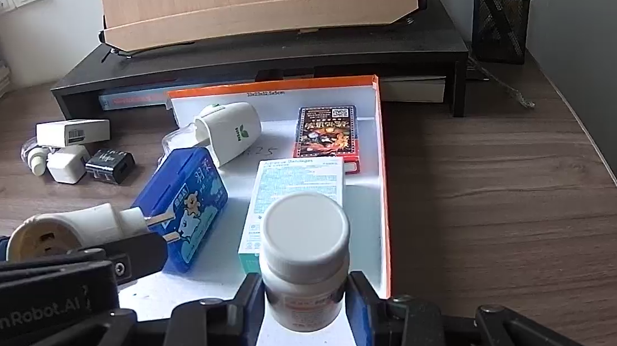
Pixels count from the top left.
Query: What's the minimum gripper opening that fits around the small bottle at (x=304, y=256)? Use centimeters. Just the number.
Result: 2.6
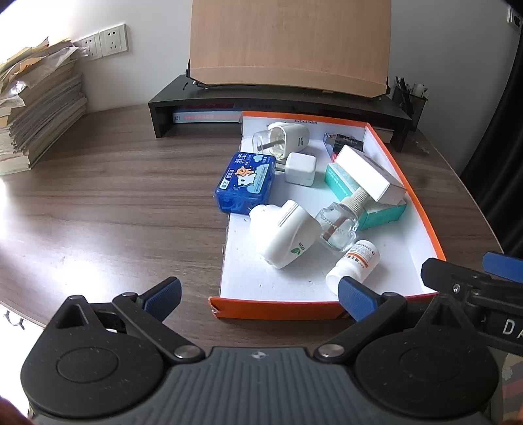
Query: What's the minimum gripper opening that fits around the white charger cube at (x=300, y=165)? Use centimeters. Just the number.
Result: 4.0
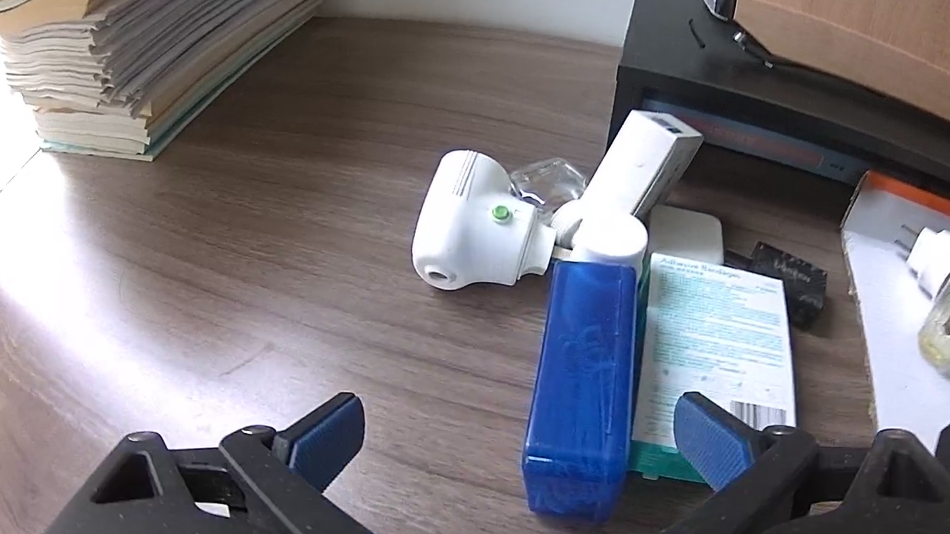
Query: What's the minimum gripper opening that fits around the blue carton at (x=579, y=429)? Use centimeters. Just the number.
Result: 3.1
